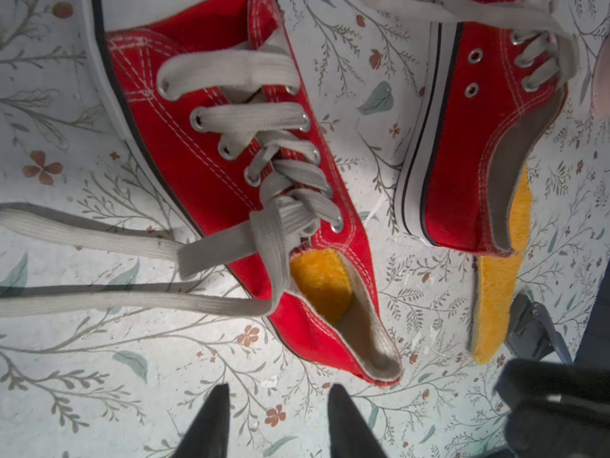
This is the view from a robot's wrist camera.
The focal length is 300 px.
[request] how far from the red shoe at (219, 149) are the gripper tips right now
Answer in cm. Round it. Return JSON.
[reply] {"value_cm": 9}
